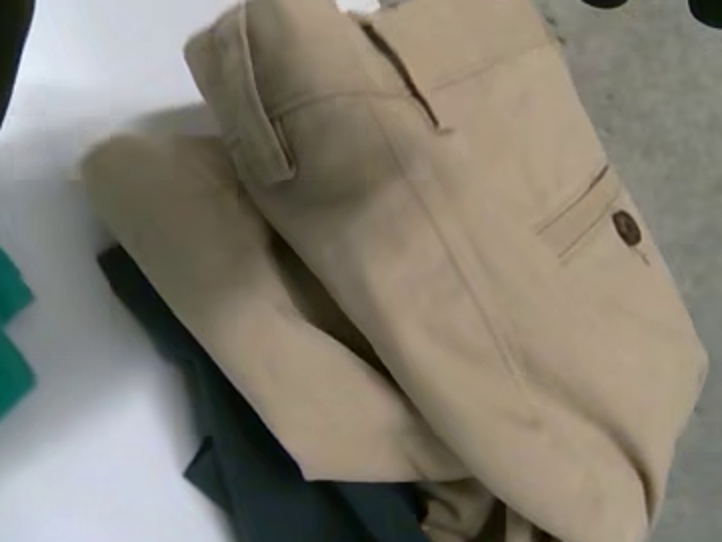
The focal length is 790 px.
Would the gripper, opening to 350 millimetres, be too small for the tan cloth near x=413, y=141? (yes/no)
No.
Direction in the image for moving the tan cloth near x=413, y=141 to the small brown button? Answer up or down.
down
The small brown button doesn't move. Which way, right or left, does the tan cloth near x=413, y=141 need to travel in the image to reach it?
right
